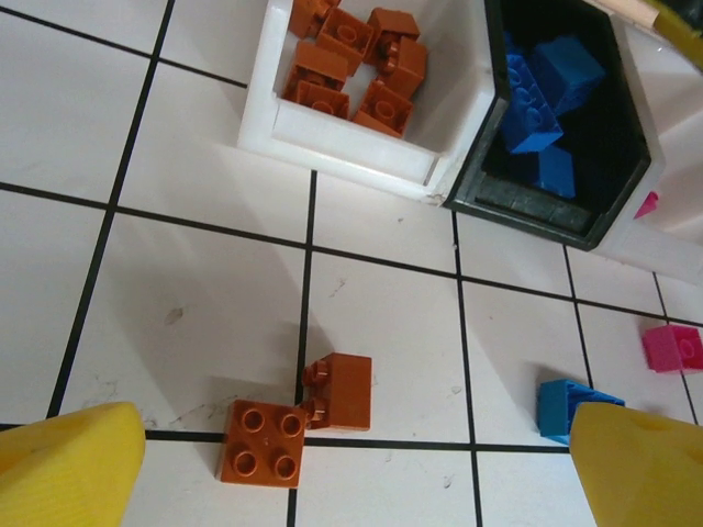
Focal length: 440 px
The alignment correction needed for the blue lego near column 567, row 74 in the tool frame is 15.1cm right and 5.9cm up.
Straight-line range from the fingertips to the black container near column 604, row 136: 29.2cm.
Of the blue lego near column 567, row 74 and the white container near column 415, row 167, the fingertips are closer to the white container.
